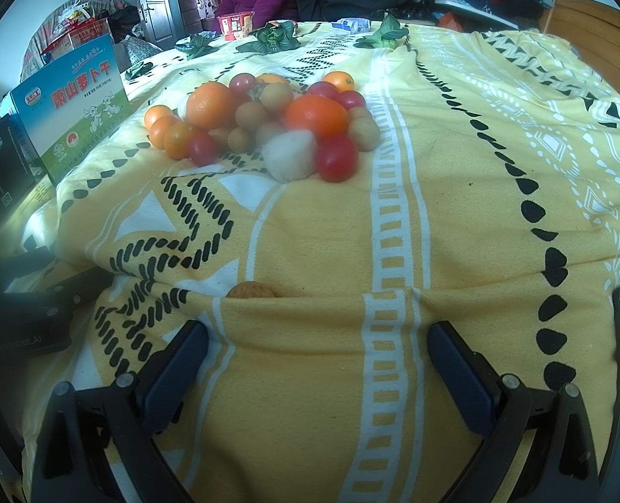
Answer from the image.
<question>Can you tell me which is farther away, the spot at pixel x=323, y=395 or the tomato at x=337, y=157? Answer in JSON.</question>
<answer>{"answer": "tomato at x=337, y=157"}</answer>
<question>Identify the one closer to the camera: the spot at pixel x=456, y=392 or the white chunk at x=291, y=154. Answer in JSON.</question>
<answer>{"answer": "spot at pixel x=456, y=392"}</answer>
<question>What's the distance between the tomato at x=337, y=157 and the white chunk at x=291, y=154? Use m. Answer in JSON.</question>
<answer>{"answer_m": 0.028}</answer>
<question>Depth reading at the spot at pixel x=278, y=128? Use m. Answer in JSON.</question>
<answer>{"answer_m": 0.174}</answer>
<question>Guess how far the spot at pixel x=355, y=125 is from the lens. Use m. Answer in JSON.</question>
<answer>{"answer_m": 0.161}</answer>
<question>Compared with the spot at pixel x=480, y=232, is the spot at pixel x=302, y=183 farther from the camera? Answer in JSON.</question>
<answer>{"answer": true}</answer>
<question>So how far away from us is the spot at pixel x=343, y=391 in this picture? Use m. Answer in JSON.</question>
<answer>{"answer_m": 0.077}</answer>
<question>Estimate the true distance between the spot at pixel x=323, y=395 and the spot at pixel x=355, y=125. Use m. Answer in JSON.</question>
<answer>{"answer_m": 0.159}</answer>
